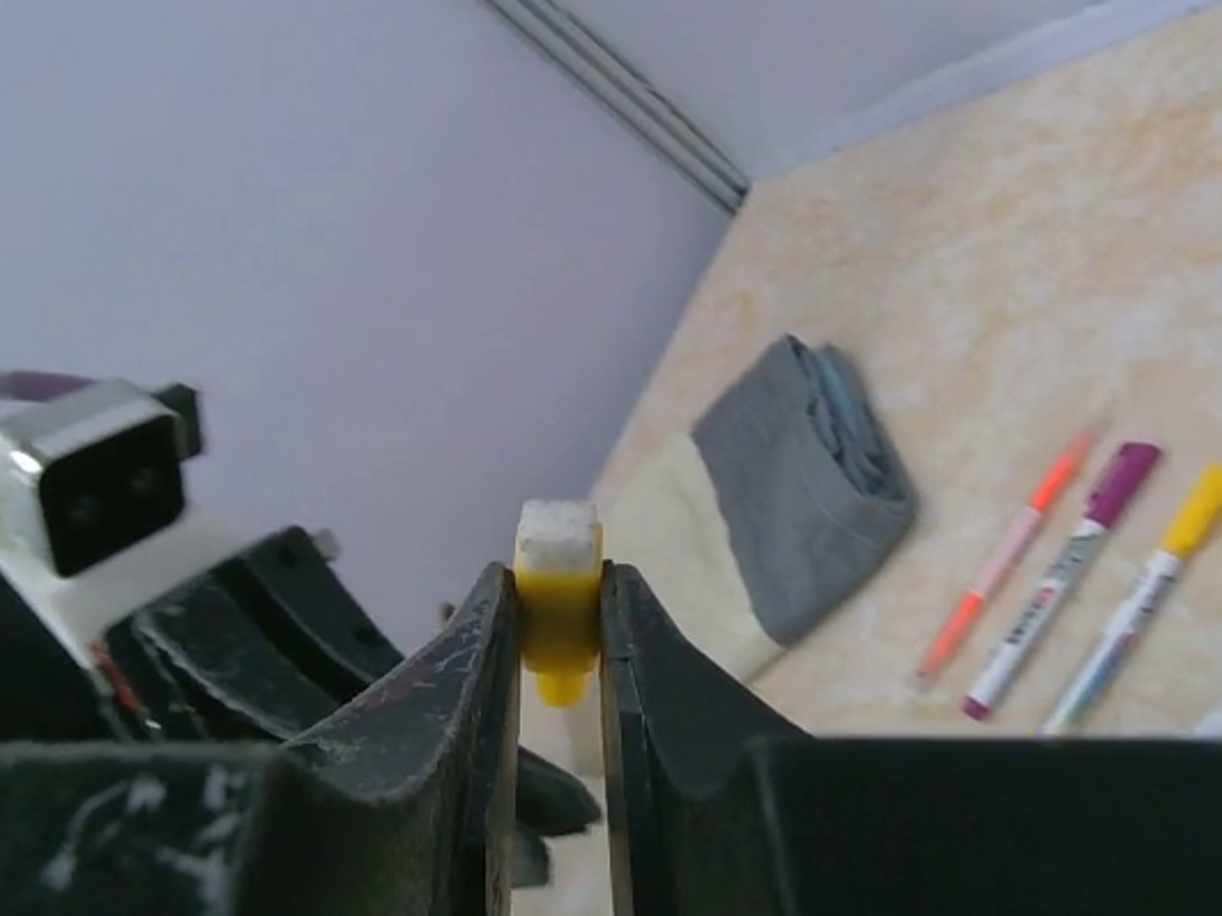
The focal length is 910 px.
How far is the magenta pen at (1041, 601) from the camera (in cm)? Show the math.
Real size ~ 13.8 cm
Endpoints: (968, 715), (1144, 445)
Apparent size = sqrt((1144 - 968)**2 + (715 - 445)**2) = 322 px
Distance from the camera = focal length * real size / apparent size = 910 * 13.8 / 322 = 39.0 cm
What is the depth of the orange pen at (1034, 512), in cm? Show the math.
Real size ~ 14.6 cm
Endpoints: (923, 680), (1096, 421)
Apparent size = sqrt((1096 - 923)**2 + (680 - 421)**2) = 311 px
Distance from the camera = focal length * real size / apparent size = 910 * 14.6 / 311 = 42.7 cm
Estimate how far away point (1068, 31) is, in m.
0.589
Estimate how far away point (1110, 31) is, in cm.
56.2
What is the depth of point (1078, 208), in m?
0.505
